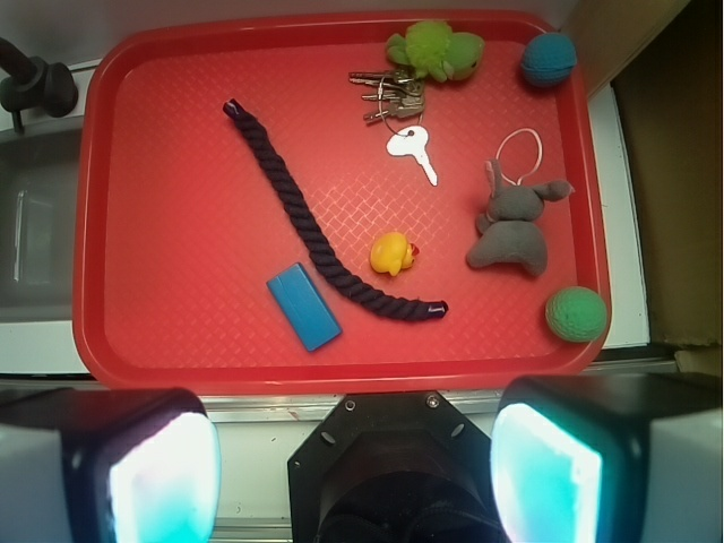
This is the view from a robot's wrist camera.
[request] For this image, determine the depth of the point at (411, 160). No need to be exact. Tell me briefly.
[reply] Estimated at 31 cm.
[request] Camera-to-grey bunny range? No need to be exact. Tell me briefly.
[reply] 27 cm, roughly.
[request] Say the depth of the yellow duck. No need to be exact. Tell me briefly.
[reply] Approximately 28 cm.
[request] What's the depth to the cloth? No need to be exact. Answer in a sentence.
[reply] I'd need a view that shows the cloth, and this one doesn't.
